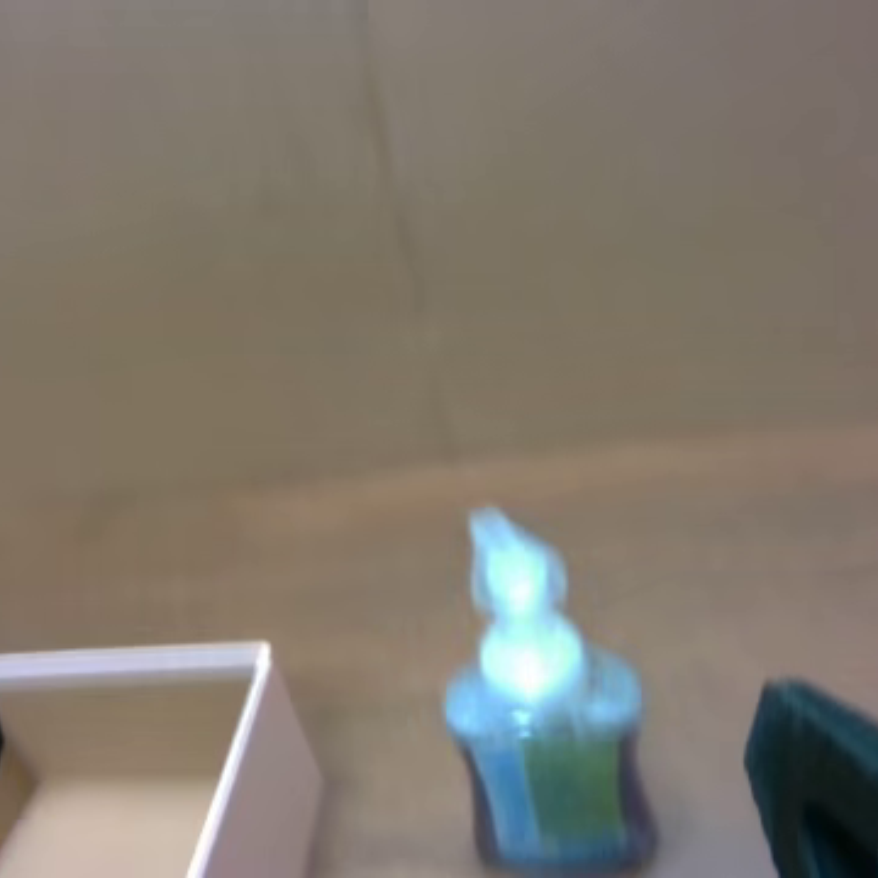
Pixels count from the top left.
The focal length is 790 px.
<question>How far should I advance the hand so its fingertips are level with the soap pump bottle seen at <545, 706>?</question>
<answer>166 mm.</answer>
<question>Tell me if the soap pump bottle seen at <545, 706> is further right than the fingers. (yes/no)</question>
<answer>Yes.</answer>
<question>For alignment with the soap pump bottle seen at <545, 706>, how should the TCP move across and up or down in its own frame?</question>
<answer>Right by 71 mm and down by 154 mm.</answer>
